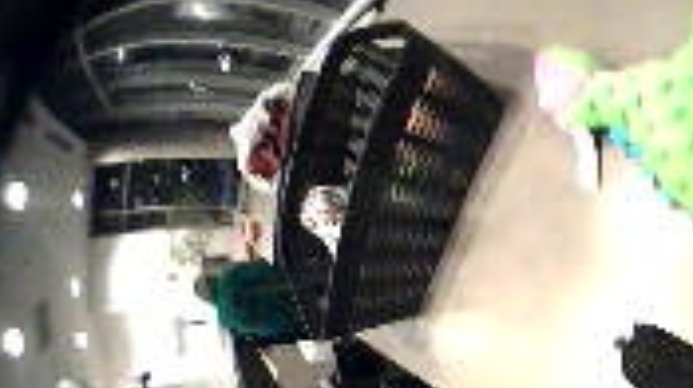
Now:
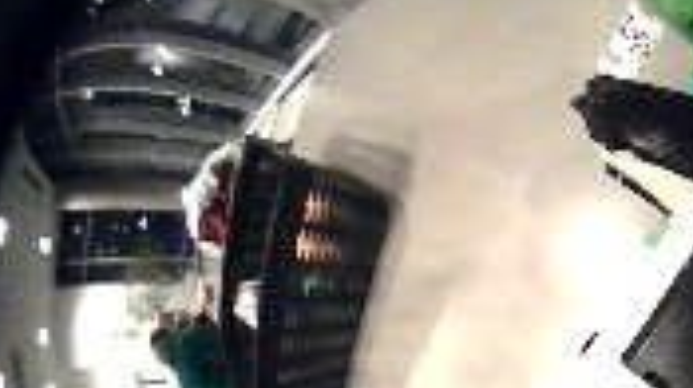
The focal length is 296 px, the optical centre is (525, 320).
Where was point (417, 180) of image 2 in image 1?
[537, 70]
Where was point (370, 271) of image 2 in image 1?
[473, 166]
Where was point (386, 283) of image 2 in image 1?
[487, 183]
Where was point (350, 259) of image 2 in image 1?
[456, 148]
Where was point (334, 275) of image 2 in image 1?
[438, 162]
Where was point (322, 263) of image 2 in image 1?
[429, 145]
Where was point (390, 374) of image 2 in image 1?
[486, 278]
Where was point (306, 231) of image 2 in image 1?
[420, 105]
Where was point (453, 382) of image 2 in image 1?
[571, 281]
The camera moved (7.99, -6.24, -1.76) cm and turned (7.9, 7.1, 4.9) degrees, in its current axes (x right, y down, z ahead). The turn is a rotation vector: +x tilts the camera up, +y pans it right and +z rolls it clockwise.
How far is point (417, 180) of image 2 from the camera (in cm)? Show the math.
Same point in image 1: (537, 70)
Lens distortion: too large to triangulate
Depth by eye ≈ 30.7 cm
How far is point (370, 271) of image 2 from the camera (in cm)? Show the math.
Same point in image 1: (473, 166)
Lens distortion: too large to triangulate
Depth by eye ≈ 34.1 cm
